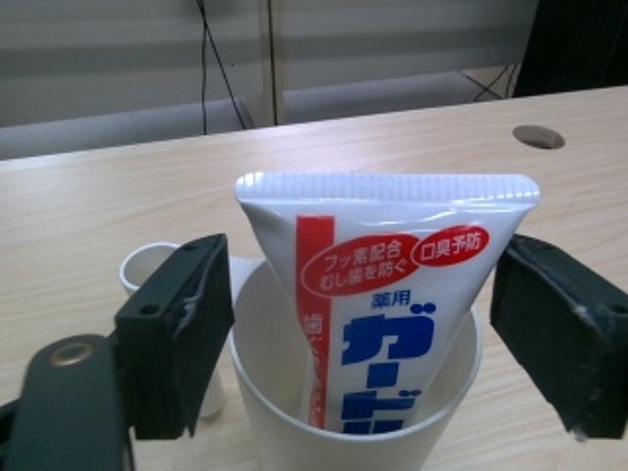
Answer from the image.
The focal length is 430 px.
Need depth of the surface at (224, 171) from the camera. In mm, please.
358 millimetres
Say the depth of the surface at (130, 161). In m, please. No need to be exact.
0.37 metres
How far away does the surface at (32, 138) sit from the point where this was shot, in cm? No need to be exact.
129 centimetres
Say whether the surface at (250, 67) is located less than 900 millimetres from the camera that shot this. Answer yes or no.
no
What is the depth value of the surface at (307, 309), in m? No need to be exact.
0.08 metres
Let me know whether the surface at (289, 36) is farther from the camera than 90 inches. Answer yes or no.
no
